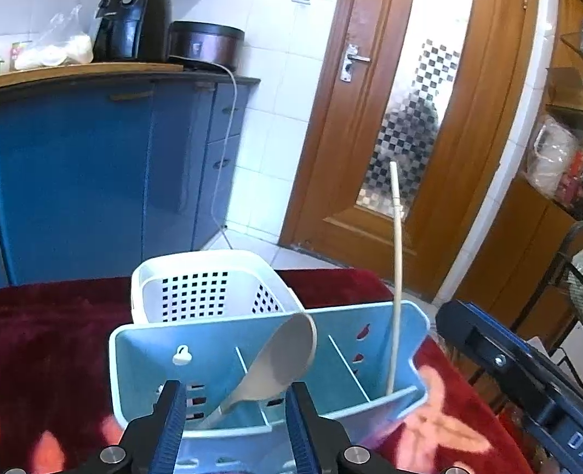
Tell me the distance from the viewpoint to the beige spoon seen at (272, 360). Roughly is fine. 14 centimetres
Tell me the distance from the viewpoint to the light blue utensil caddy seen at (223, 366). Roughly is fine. 18 centimetres
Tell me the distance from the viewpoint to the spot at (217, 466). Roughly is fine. 12 centimetres
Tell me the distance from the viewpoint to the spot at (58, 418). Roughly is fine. 20 centimetres
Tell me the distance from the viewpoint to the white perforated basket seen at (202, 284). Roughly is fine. 32 centimetres
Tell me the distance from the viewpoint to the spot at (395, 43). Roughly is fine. 124 centimetres
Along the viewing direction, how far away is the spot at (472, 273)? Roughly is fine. 140 centimetres
